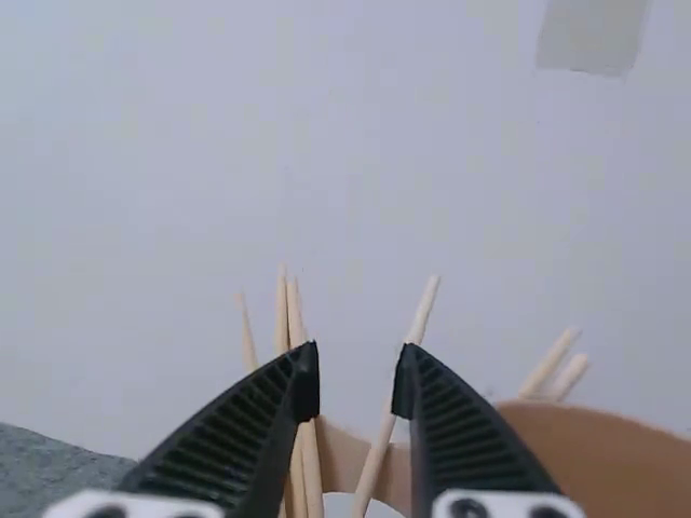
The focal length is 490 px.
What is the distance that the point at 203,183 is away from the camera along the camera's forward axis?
0.369 m

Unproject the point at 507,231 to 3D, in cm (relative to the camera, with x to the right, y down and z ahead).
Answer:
(9.5, -1.8, 30.5)

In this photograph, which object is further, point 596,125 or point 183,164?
point 183,164

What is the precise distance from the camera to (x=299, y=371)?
115 millimetres

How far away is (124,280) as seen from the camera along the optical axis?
1.307 feet

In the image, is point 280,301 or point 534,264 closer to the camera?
point 534,264

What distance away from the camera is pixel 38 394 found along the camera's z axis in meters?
0.435

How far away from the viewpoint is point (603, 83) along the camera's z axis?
0.924ft

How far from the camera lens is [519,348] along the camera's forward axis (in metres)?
0.309

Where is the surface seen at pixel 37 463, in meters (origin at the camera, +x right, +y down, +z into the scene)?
(-0.276, 0.176, 0.419)

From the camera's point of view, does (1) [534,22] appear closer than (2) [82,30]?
Yes

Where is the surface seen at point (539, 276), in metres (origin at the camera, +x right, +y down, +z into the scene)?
(0.113, 0.010, 0.302)

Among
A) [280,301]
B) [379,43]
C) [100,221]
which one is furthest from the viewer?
[100,221]

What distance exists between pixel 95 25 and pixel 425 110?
0.276m

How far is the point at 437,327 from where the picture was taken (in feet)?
1.062

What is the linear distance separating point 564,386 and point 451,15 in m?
0.240

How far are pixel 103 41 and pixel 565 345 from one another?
40.6 centimetres

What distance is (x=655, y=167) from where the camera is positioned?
277 mm

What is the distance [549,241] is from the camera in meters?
0.298

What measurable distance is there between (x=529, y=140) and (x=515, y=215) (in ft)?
0.149

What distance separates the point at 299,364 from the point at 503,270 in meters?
0.219

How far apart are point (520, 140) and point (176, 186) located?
25.2cm

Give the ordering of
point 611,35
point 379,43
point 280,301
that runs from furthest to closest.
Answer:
point 280,301 > point 379,43 > point 611,35
